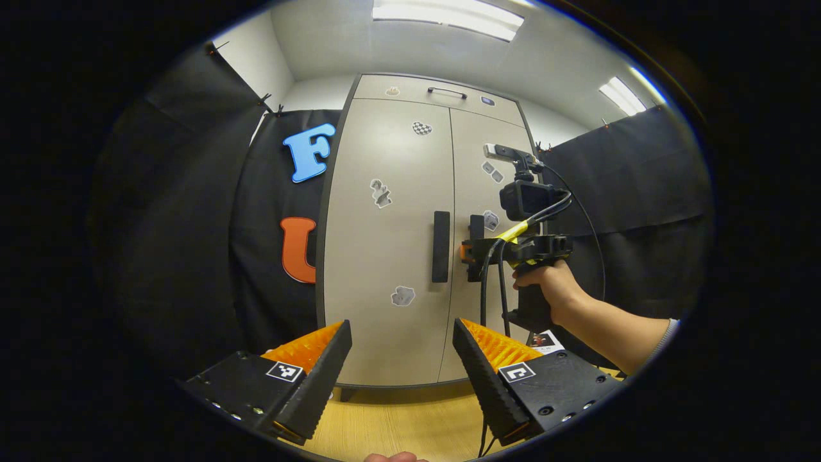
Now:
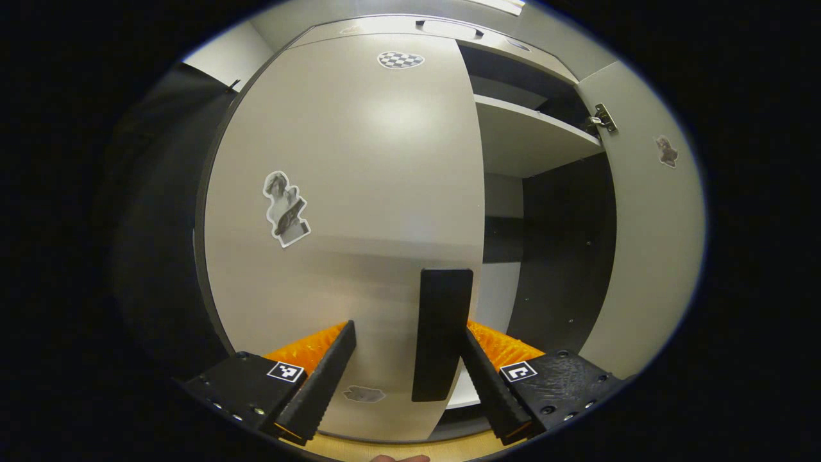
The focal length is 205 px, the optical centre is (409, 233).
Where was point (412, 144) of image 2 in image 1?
[428, 174]
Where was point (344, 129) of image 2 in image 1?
[403, 166]
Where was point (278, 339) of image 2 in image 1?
[365, 253]
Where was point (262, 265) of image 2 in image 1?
[366, 216]
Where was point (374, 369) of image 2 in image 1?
[411, 267]
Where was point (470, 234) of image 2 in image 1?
[448, 206]
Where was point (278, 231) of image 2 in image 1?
[377, 202]
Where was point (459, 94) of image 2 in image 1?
[446, 152]
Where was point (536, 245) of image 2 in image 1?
hidden
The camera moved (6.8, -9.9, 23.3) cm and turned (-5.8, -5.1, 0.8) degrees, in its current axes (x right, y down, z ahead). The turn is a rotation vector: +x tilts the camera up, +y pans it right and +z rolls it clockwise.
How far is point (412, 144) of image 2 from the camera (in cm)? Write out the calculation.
In image 1: (428, 174)
Lens distortion: too large to triangulate
Depth by eye: about 13.0 cm
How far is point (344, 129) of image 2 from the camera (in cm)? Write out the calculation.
In image 1: (403, 166)
Lens distortion: too large to triangulate
Depth by eye: about 12.7 cm
